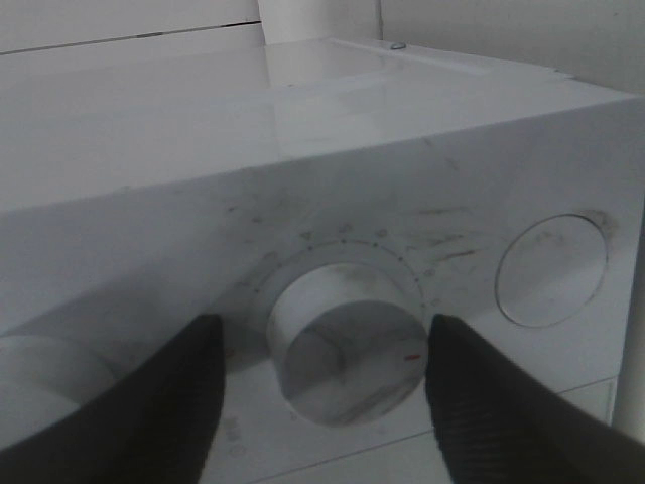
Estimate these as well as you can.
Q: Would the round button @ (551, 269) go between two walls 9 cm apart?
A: yes
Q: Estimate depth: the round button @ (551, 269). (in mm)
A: 142 mm, roughly.
